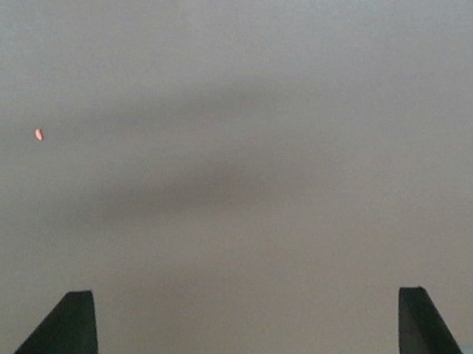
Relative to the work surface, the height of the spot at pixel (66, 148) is 0 mm.
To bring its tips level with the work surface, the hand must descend 425 mm.
